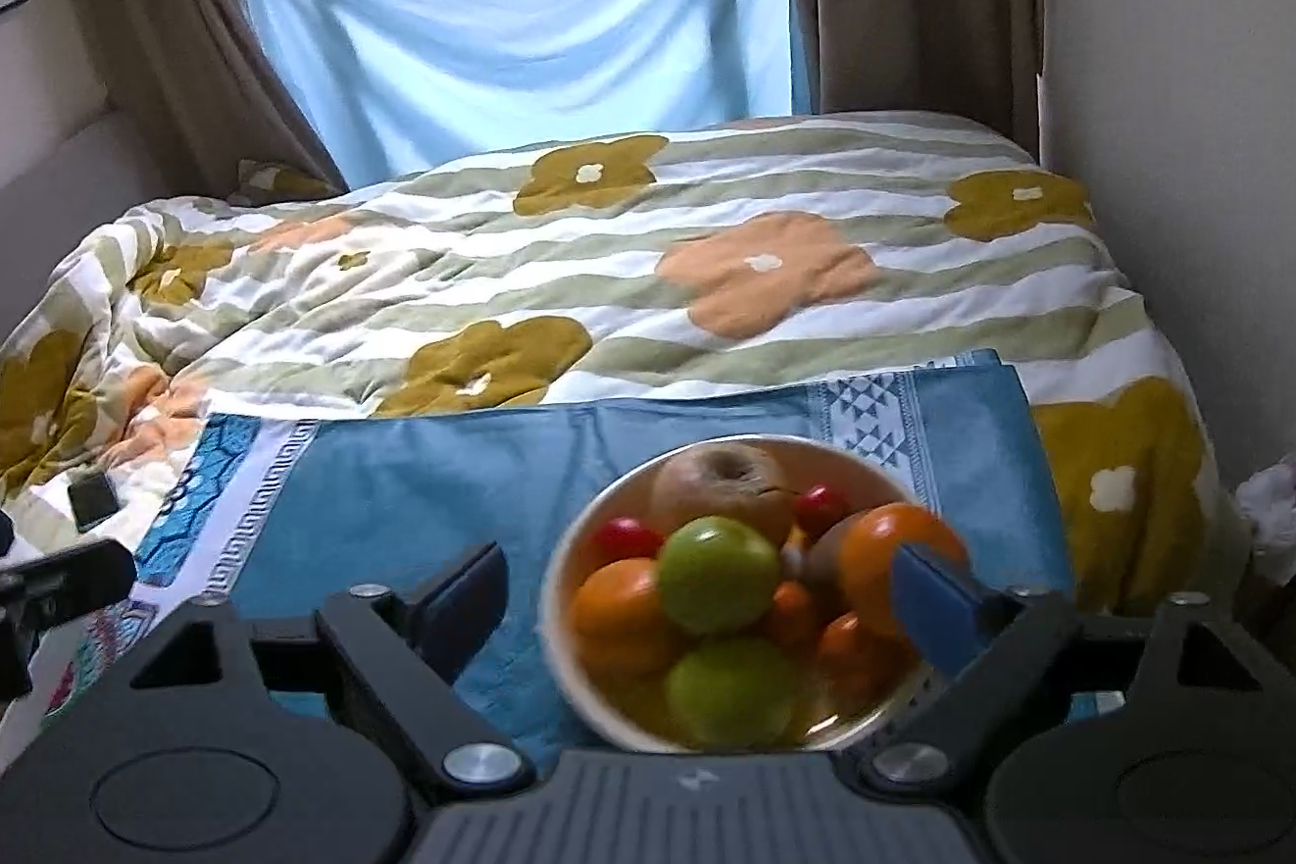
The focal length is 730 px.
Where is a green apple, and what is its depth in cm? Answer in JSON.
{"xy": [720, 573], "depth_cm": 29.7}
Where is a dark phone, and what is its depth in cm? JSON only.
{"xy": [94, 502], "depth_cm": 78.6}
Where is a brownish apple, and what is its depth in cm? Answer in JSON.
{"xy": [722, 480], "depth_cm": 35.3}
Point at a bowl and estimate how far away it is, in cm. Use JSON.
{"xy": [560, 630], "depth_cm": 33.6}
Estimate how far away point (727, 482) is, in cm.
35.0
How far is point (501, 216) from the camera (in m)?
1.231
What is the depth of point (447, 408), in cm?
85.6
